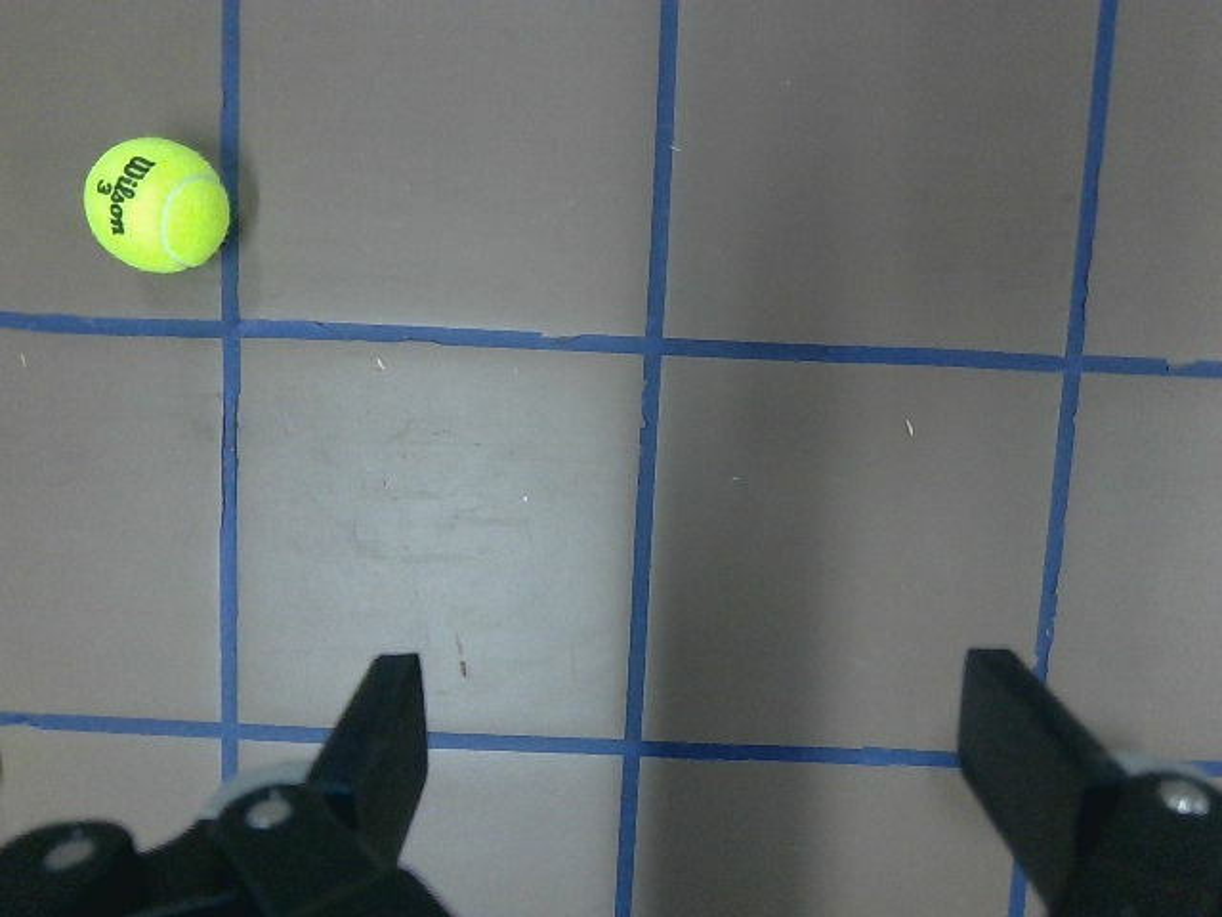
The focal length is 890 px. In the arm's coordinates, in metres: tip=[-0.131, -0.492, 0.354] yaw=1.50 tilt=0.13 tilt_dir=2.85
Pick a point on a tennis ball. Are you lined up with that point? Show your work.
Tennis ball: pixel (155, 195)
Going straight down, the gripper lands at: (644, 472)
Error right in the image ~ -0.241 m
Error up in the image ~ 0.147 m
Image right, in the arm's axes = (cos(yaw), sin(yaw)) = (cos(1.50), sin(1.50)) = (0.071, 0.997)
Image up, in the arm's axes = (-sin(yaw), cos(yaw)) = (-0.997, 0.071)
Move = error right * image right + error up * image up = -0.241 * (0.071, 0.997) + 0.147 * (-0.997, 0.071) = (-0.164, -0.230) m
Target = tip + move = (-0.131, -0.492) + (-0.164, -0.230) = (-0.295, -0.722) m
Length of the move = sqrt((-0.164)**2 + (-0.230)**2) = 0.282 m
Lined up (within 0.02 m)? 0.282 >= 0.02, so no
